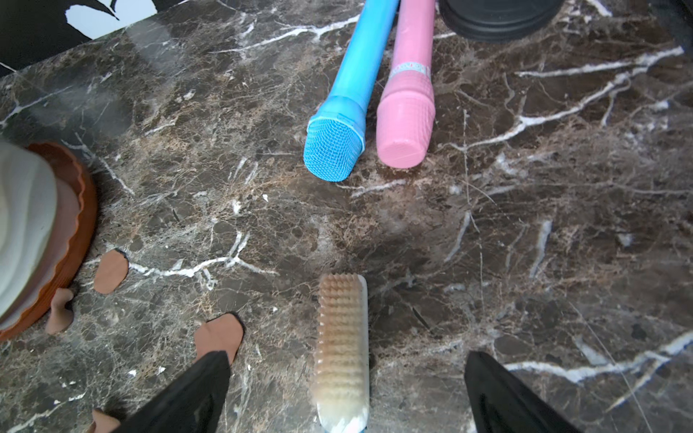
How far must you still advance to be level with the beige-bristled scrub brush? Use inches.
The beige-bristled scrub brush is 2.6 in ahead.
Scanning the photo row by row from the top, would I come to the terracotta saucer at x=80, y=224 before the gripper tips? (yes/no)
Yes.
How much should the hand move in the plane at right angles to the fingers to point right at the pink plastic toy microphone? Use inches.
1.9 in to the right and 3.7 in up in the gripper's frame.
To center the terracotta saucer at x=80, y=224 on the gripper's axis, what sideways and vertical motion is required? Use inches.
The sideways and vertical offset from the gripper's axis to the terracotta saucer at x=80, y=224 is 10.7 in to the left and 1.0 in down.
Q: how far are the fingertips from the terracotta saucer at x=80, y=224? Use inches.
I estimate 12.4 in.
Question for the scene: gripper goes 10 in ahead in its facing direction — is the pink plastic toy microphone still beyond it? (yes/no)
No
